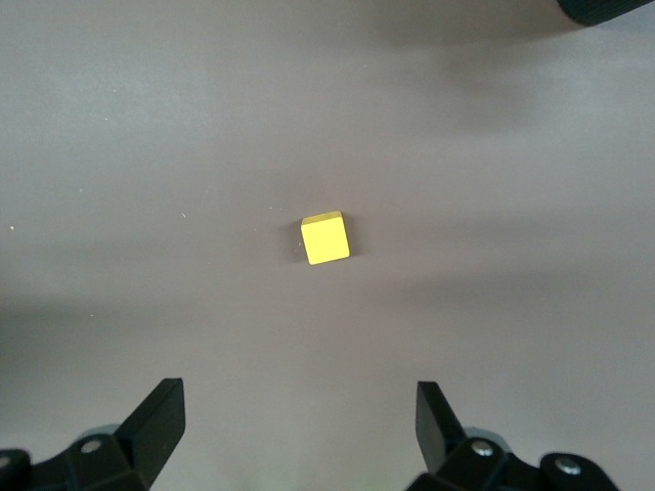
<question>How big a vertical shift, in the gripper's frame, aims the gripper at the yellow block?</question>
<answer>4.4cm up</answer>
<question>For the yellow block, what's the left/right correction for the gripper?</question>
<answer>0.7cm to the right</answer>
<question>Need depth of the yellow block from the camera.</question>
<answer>46.2cm</answer>
